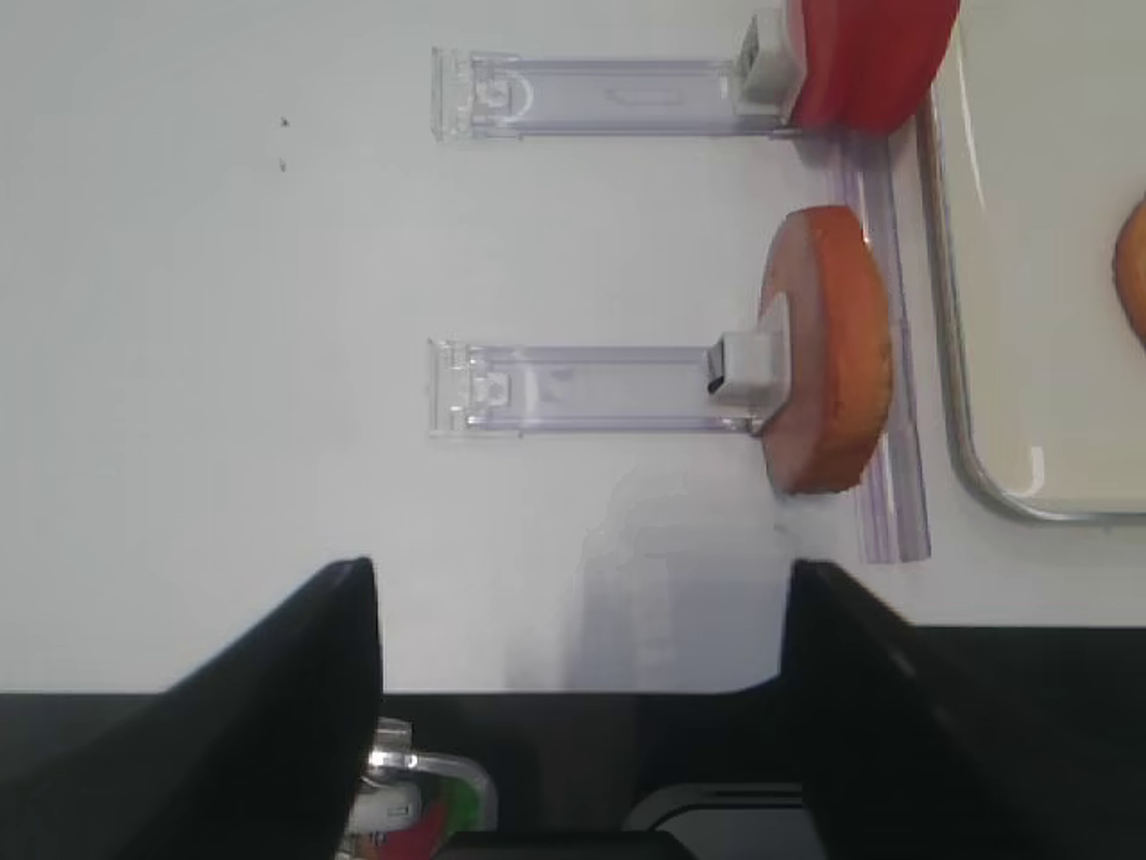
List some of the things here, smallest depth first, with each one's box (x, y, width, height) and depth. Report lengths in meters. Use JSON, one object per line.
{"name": "orange round object", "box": [761, 206, 133, 287], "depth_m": 0.249}
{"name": "clear plastic rail", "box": [836, 134, 95, 430], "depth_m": 0.333}
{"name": "clear plastic rail", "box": [430, 342, 333, 93], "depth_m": 0.341}
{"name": "cream plastic tray", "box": [924, 0, 222, 521], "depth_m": 0.369}
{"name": "clear plastic rail", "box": [432, 48, 352, 92], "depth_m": 0.372}

